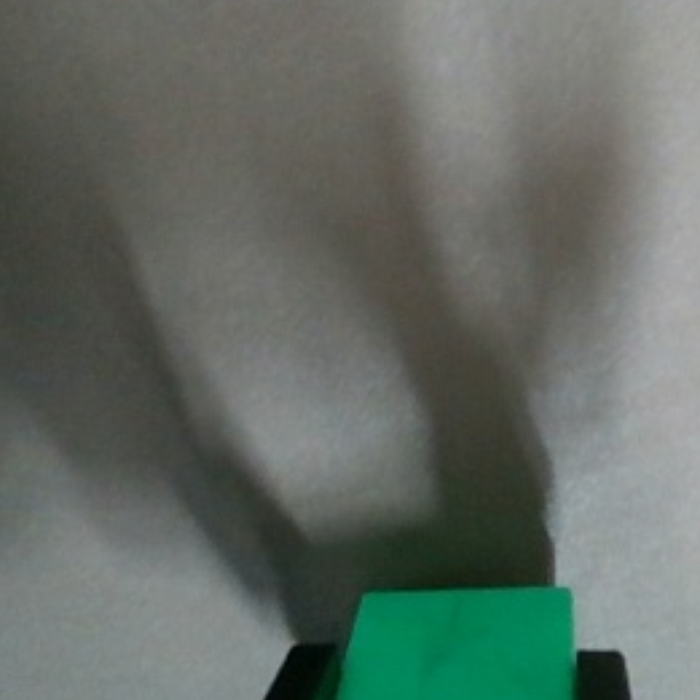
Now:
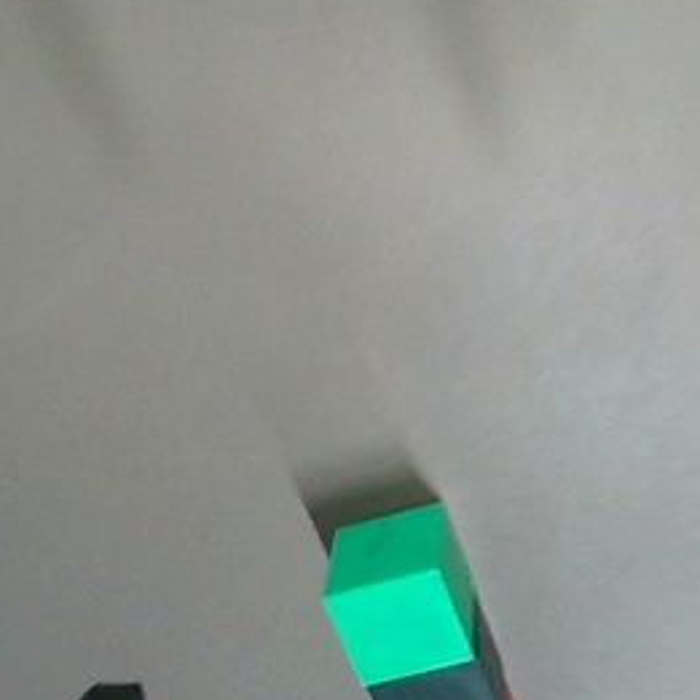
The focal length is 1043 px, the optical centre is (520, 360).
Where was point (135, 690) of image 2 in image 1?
on the gripper
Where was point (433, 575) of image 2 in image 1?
moved
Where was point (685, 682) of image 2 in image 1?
out of view
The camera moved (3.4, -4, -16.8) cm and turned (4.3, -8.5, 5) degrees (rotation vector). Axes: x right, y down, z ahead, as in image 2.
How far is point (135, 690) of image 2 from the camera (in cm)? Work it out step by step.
Match in image 1: it moves with the camera, so can't triangulate
Estimated depth ≈ 14.9 cm
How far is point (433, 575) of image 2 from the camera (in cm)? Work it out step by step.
Match in image 1: it moved, so can't triangulate
Estimated depth ≈ 26.6 cm
